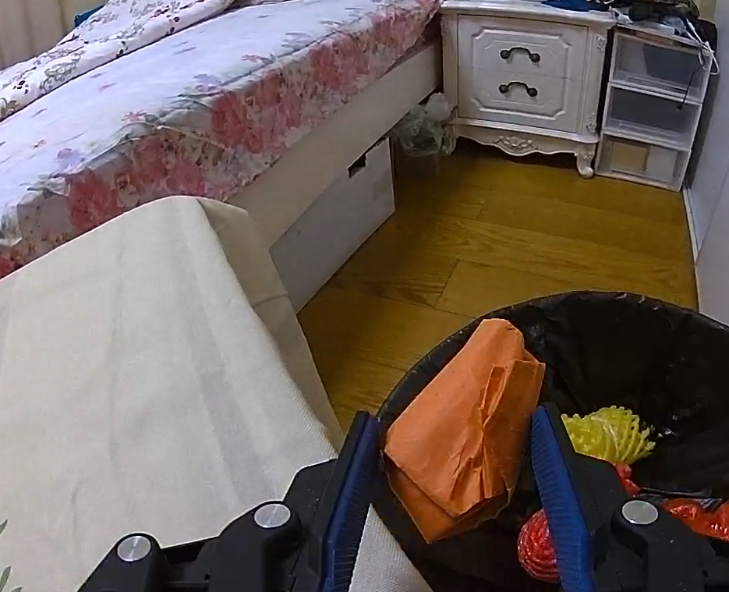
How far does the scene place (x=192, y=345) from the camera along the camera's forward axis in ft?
0.650

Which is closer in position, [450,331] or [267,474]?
[267,474]

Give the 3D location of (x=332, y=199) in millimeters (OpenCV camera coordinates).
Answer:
(-78, -223, 1100)

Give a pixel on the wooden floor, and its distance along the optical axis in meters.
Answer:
(525, 249), 1.196 meters

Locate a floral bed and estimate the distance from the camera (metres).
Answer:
(136, 109), 0.607 metres

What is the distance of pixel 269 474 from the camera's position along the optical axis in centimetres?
14.9

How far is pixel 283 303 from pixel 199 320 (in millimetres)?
210

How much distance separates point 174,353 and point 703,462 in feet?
1.037

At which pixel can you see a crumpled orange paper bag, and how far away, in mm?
(463,437), 106 mm

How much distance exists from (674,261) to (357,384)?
0.893 m

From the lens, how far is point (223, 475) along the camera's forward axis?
15.0 cm

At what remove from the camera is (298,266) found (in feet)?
3.516

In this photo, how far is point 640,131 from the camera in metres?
1.283

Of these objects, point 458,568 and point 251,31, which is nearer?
point 458,568

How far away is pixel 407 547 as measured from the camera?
210 millimetres

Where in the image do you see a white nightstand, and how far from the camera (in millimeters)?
(525, 78), 1318 millimeters

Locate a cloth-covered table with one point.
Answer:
[81, 374]

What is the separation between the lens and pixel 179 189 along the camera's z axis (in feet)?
2.156

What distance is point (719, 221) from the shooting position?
88.5 centimetres

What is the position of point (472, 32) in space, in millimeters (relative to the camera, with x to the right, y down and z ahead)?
(300, -814, 1285)

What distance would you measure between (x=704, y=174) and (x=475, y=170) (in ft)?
2.444

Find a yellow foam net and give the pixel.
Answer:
[611, 437]

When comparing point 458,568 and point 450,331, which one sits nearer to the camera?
point 458,568
